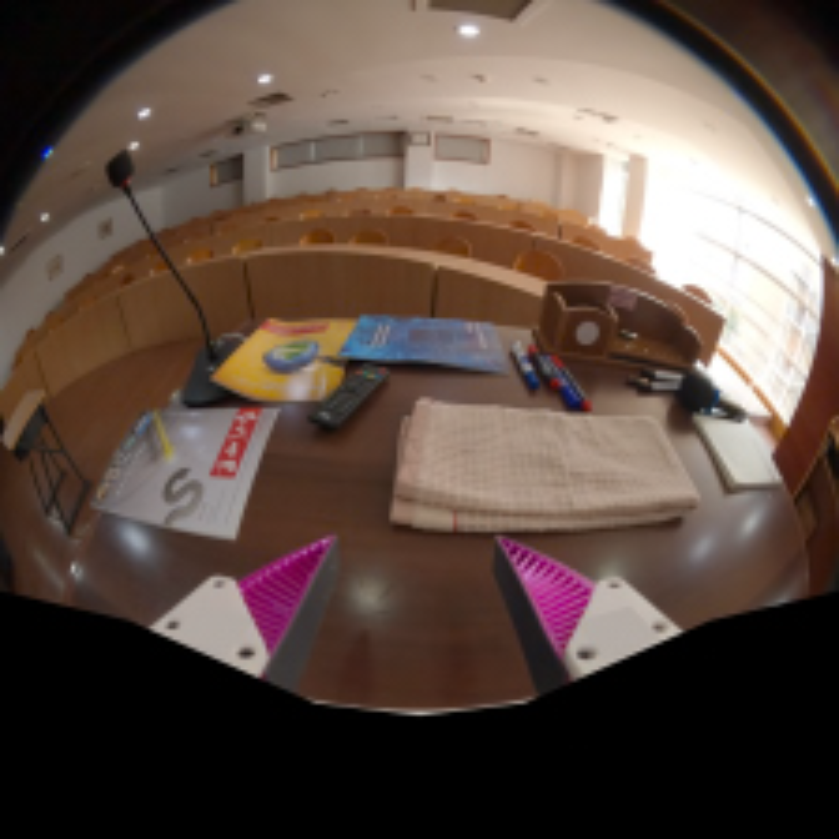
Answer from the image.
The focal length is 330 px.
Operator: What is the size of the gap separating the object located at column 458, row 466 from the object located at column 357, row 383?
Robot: 6.9 centimetres.
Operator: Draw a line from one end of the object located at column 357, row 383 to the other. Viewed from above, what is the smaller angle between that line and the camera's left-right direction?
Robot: 76°.
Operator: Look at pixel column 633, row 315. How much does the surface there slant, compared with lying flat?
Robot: 84°.
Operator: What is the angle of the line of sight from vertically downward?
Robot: 50°.
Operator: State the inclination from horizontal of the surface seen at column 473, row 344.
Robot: 4°.
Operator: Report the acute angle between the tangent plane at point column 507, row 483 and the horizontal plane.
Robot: 4°.
